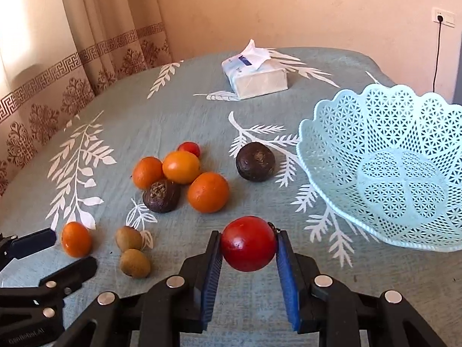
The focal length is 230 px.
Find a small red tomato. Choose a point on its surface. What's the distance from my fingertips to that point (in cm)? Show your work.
Where the fingertips would meet: pixel (248, 244), depth: about 12.9 cm
Small red tomato: pixel (248, 242), depth: about 10.7 cm
Ahead = object depth - fingertip depth = 10.7 - 12.9 = -2.2 cm
Right of the fingertips: about 0.0 cm
Down from the fingertips: about -0.8 cm
Straight-line distance = sqrt(ahead^2 + right^2 + down^2) = sqrt((-2.2)^2 + 0.0^2 + (-0.8)^2) = 2.3 cm
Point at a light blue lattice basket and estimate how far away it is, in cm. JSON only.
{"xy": [401, 163], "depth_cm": 21.1}
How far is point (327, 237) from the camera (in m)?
0.180
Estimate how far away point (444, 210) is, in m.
0.158
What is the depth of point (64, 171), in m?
0.324
